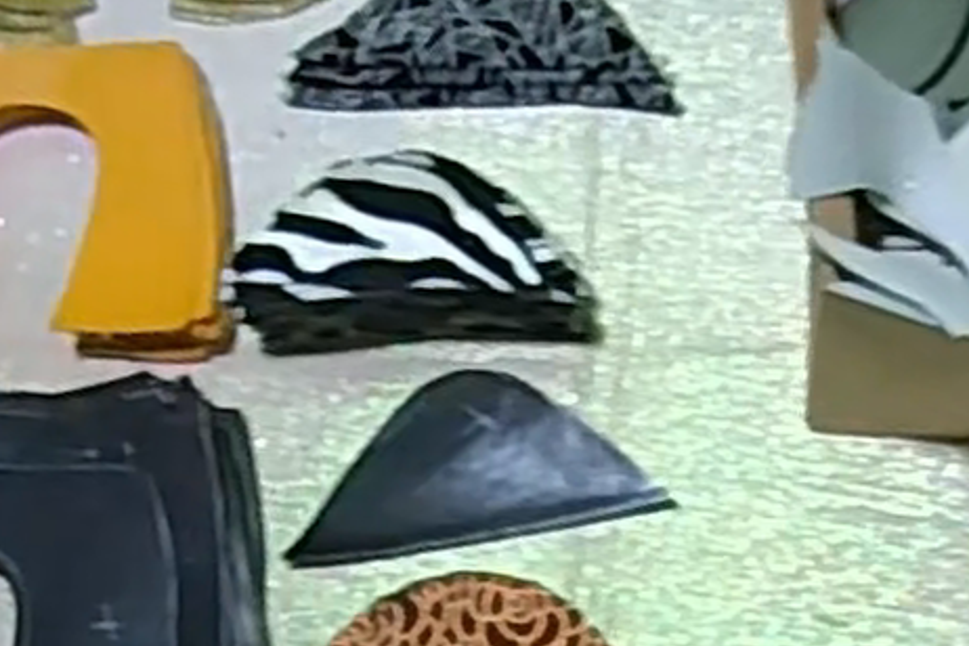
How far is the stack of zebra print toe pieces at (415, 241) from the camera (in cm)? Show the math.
Edges: (229, 293), (587, 279)
True size ≈ 12.9 cm
Size in the image = √((587 − 229)² + (293 − 279)²) = 358 px
Focal length ≈ 1550 px
Distance = focal length × true size / size in the image = 1550 × 12.9 / 358 = 55.9 cm
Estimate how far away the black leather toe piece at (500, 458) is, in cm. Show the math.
Edges: (286, 558), (670, 498)
True size ≈ 14.1 cm
Size in the image = √((670 − 286)² + (558 − 498)²) = 389 px
Distance = focal length × true size / size in the image = 1550 × 14.1 / 389 = 56.2 cm
